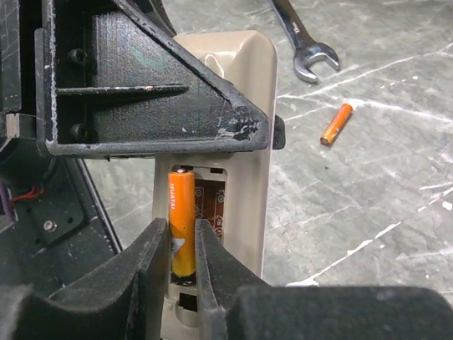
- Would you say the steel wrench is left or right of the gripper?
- Right
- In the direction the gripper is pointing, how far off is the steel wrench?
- 26.1 cm
